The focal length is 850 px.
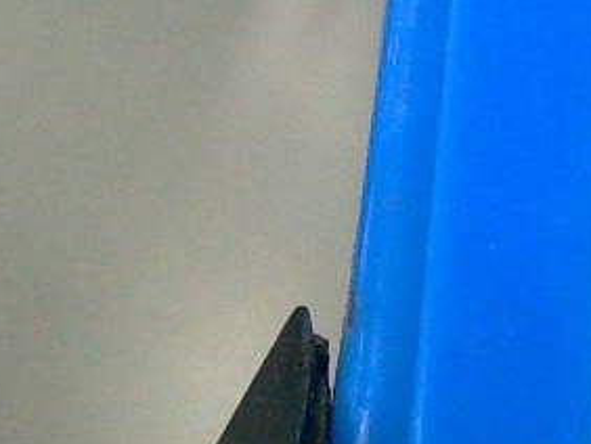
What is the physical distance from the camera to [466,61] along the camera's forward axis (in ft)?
0.231

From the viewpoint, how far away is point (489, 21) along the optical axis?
0.070 meters

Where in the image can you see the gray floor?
(1, 51)

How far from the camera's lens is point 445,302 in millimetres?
68

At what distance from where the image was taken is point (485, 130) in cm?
6.9

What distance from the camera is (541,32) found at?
7.0cm

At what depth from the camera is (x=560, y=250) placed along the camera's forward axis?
6.7 centimetres

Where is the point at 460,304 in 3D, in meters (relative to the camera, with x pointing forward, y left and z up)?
(0.068, -0.013, -0.007)

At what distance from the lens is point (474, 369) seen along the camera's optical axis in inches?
2.63

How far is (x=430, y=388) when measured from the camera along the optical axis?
0.220 ft
